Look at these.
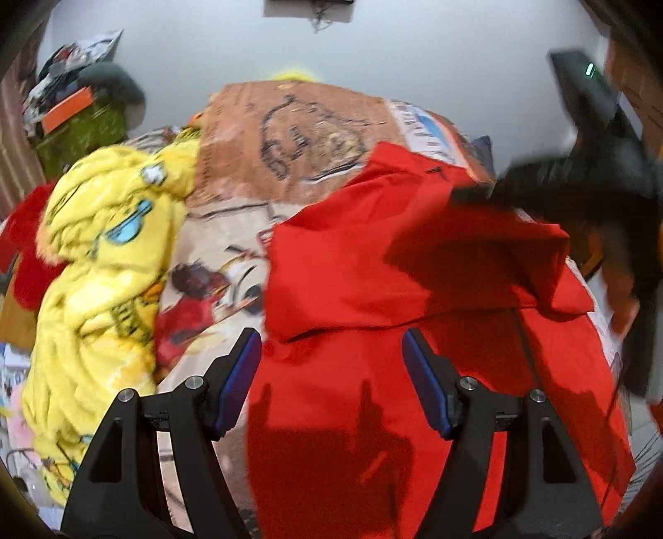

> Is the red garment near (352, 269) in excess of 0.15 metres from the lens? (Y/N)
Y
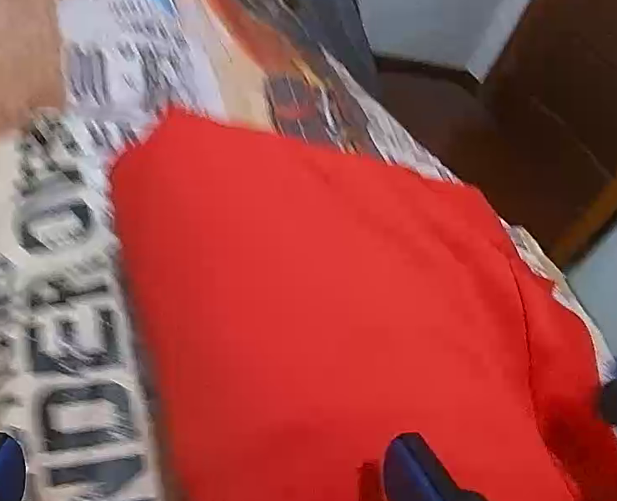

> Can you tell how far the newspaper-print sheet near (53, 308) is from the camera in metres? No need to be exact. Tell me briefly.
Around 0.21 metres.
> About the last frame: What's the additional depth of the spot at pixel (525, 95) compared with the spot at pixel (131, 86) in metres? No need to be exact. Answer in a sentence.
It's 1.57 metres farther away.
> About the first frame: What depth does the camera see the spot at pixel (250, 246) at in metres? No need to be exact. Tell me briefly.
Approximately 0.36 metres.
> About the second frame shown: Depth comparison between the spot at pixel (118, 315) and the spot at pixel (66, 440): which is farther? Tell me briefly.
The spot at pixel (118, 315), by depth.
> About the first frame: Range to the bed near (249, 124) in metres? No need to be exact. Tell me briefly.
0.37 metres from the camera.
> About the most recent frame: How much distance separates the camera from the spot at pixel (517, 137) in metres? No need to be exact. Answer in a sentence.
I'd estimate 1.99 metres.
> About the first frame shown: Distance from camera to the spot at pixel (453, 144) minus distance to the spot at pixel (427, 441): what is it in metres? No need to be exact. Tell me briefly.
Something like 0.35 metres.
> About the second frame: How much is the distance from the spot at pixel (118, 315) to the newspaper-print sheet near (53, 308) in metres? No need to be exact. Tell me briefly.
0.03 metres or so.
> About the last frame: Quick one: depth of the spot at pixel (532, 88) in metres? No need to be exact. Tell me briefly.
Depth: 1.89 metres.
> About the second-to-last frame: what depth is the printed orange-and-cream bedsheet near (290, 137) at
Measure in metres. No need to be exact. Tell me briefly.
Maybe 0.41 metres.
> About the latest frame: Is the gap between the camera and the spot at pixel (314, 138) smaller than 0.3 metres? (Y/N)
N
